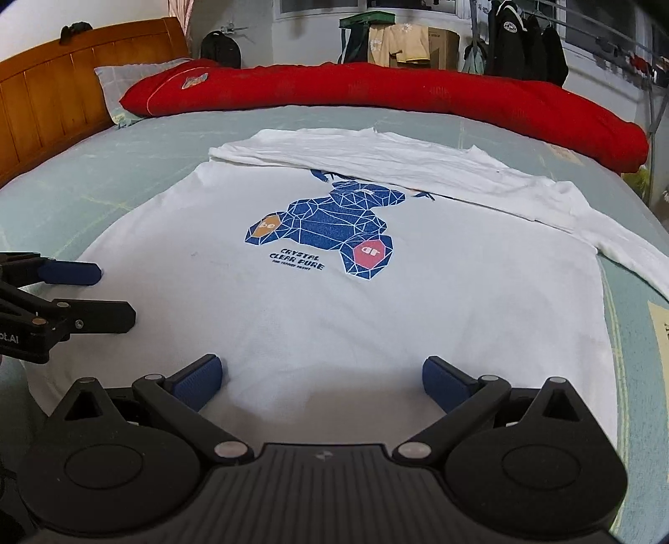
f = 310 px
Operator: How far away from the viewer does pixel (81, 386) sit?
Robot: Close to 6.8 cm.
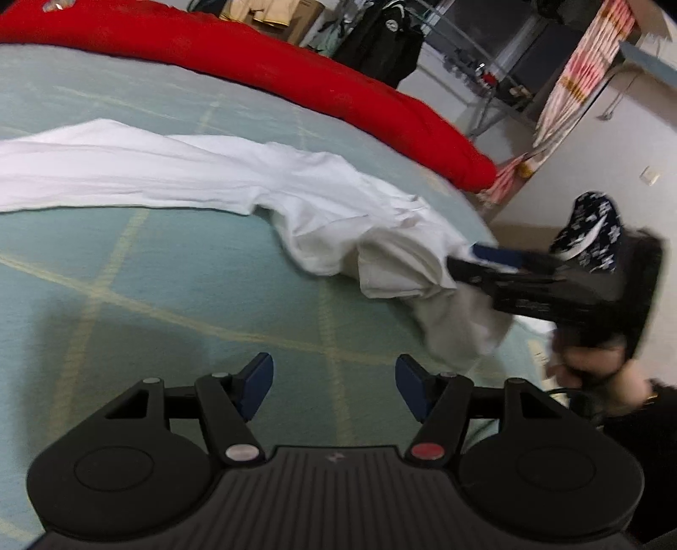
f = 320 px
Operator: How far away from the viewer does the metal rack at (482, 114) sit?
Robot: Close to 204.4 cm.
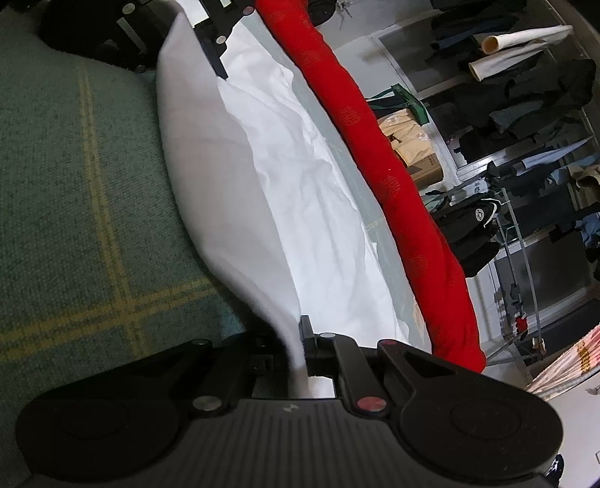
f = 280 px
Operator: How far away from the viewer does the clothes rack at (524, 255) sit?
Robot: Close to 142.3 cm.
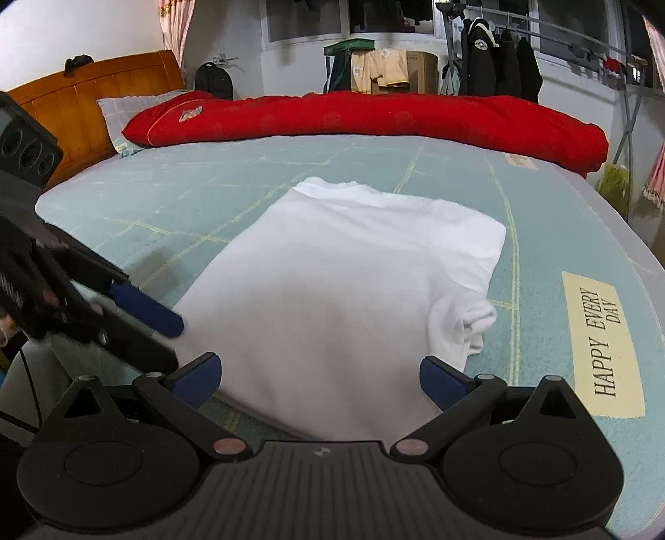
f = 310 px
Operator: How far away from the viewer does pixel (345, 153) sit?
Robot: Close to 58.8 cm.
